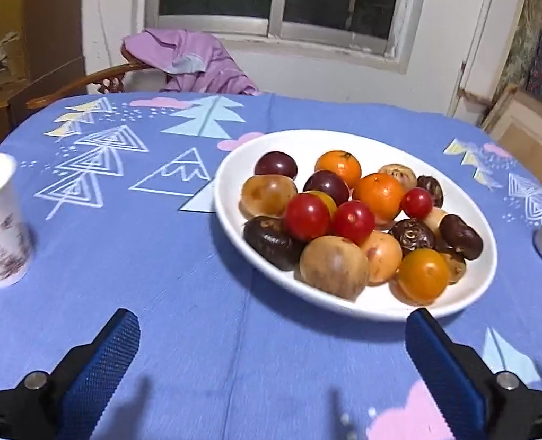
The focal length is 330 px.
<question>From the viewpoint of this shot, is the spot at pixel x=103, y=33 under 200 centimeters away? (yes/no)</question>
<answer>yes</answer>
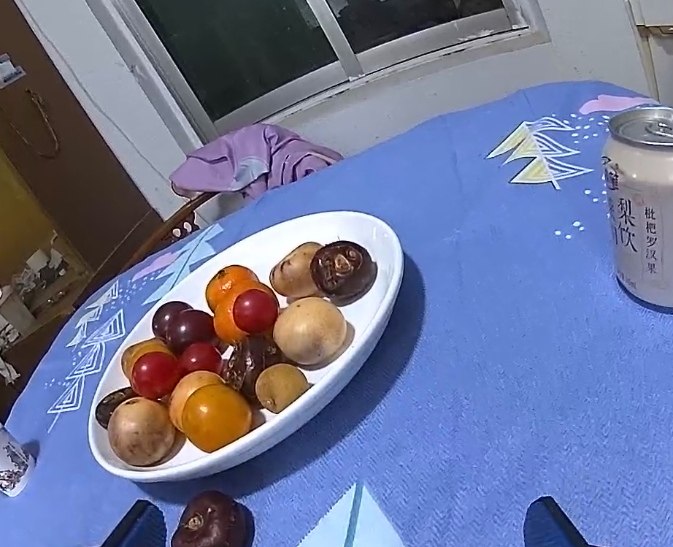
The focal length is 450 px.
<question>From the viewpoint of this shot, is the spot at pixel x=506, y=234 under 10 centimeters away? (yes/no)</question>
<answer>no</answer>
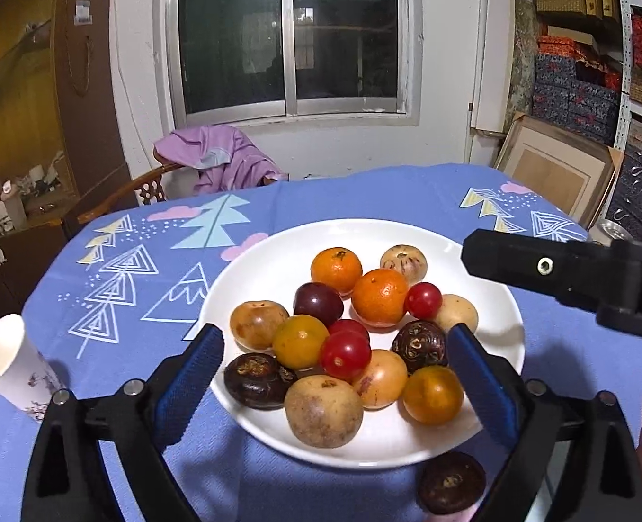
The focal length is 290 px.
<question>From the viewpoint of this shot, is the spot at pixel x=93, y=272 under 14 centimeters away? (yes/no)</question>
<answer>no</answer>
